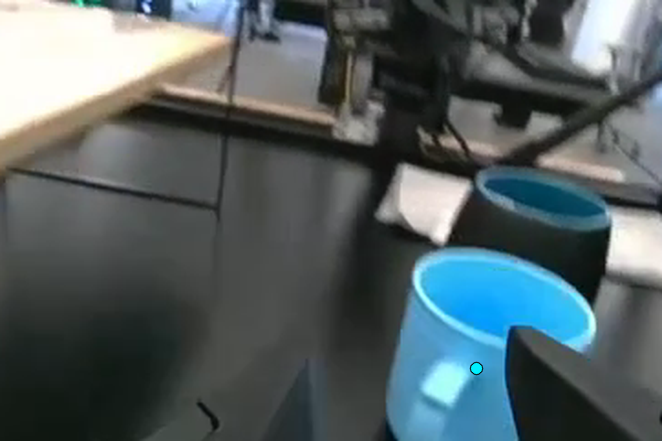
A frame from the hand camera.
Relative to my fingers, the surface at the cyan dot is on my right.
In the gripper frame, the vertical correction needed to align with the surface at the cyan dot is 7.6 centimetres down.
